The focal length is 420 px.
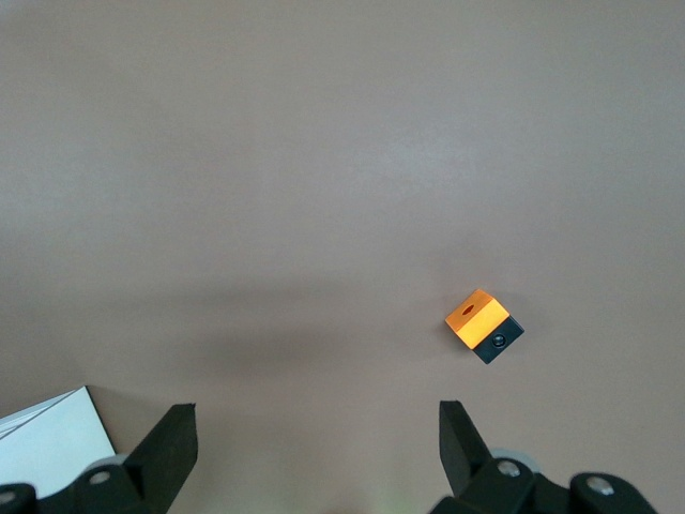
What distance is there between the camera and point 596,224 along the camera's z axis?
2.039 ft

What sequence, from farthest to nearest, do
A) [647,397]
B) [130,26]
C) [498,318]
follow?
1. [647,397]
2. [130,26]
3. [498,318]

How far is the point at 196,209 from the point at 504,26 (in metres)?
0.528

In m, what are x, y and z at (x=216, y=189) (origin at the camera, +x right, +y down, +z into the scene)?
(-0.195, -0.106, 0.628)

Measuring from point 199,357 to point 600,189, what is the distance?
0.670 meters

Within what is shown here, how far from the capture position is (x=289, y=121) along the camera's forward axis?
61.5cm

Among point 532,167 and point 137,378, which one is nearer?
point 532,167

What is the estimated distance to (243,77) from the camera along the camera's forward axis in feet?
1.997

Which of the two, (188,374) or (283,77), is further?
(188,374)

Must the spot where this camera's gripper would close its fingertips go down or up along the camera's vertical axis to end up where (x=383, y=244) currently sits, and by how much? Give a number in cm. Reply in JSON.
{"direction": "up", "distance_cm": 8.1}

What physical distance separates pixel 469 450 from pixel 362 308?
1.735 feet

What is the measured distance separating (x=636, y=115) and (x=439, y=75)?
29.5 cm

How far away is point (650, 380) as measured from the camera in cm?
64.8

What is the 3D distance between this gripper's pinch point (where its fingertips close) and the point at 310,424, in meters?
0.547

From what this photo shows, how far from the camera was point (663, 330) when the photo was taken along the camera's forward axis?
0.638 m

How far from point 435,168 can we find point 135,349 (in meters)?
0.549

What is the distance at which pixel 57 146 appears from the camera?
62.7 centimetres

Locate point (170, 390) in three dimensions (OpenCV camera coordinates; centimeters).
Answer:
(-28.1, 21.3, 66.5)

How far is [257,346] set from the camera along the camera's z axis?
2.146ft

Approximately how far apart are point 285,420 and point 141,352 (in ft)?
0.834

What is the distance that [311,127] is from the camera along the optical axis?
615mm

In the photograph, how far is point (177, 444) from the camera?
134 millimetres

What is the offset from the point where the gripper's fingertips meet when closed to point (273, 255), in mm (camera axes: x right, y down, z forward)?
(-99, -65, 474)

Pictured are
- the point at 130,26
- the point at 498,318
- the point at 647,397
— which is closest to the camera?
the point at 498,318

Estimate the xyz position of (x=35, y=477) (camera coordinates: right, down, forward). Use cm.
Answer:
(-39.5, 27.9, 52.6)

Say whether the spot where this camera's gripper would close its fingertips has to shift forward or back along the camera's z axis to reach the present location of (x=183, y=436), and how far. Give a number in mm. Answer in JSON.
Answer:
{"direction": "back", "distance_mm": 21}
